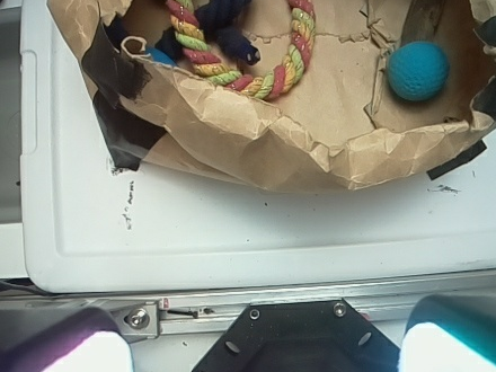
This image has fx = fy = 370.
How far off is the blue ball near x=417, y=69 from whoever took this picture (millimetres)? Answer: The blue ball near x=417, y=69 lies at roughly 251 mm from the camera.
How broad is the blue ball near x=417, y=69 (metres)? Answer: Width-wise, the blue ball near x=417, y=69 comes in at 0.041 m.
